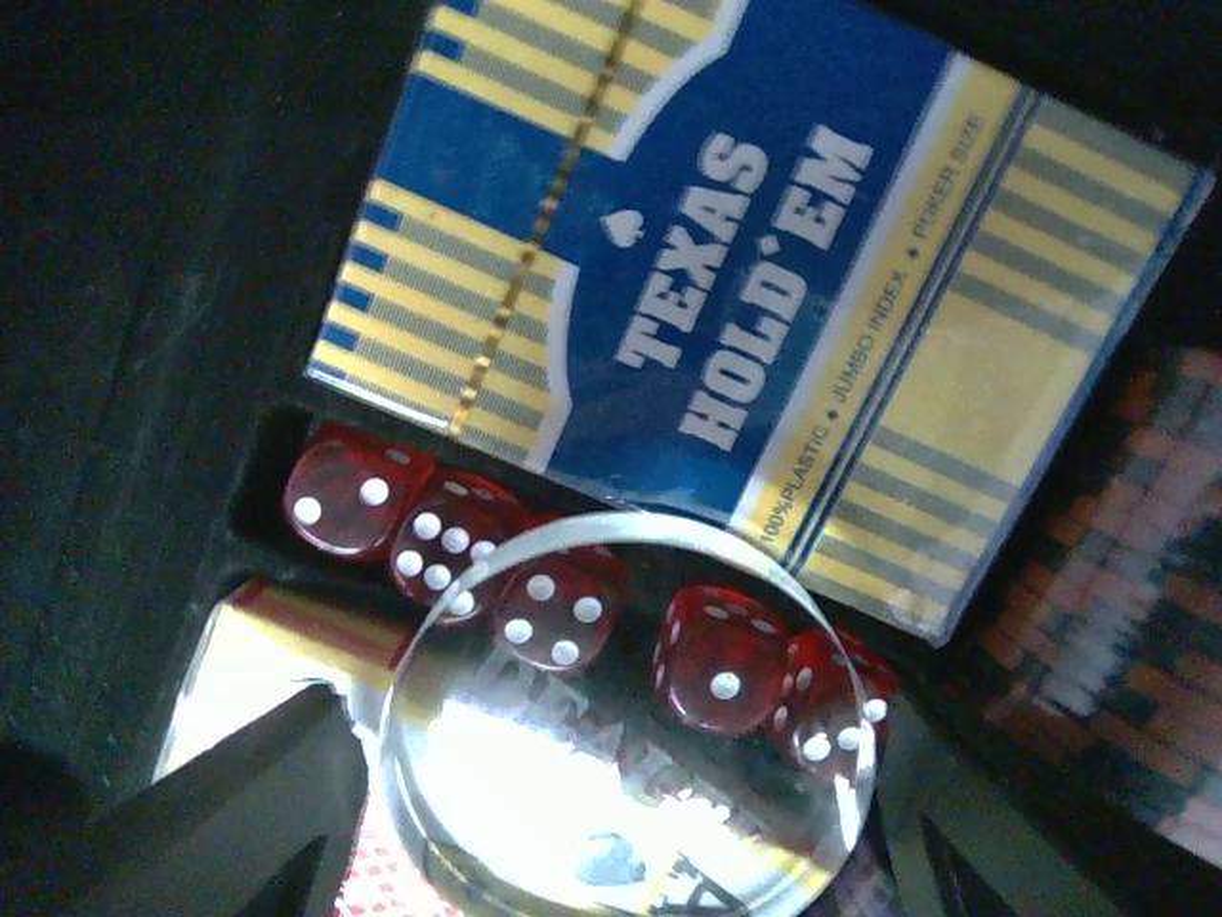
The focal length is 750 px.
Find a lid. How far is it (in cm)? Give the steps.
Pixel: (566, 774)
Edge pixels: (384, 712), (864, 715)
Span in the image = sqrt((864 - 384)^2 + (715 - 712)^2) = 480 px
True span: about 6.3 cm
Distance from the camera = focal length * true span / span in the image = 750 * 6.3 / 480 = 9.8 cm
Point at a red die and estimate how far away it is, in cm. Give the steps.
Pixel: (718, 658)
Edge pixels: (701, 728), (740, 594)
Span in the image = sqrt((740 - 701)^2 + (728 - 594)^2) = 140 px
True span: about 1.9 cm
Distance from the camera = focal length * true span / span in the image = 750 * 1.9 / 140 = 10.2 cm
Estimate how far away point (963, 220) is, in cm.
8.7
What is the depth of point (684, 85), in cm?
8.4
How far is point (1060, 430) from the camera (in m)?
0.092
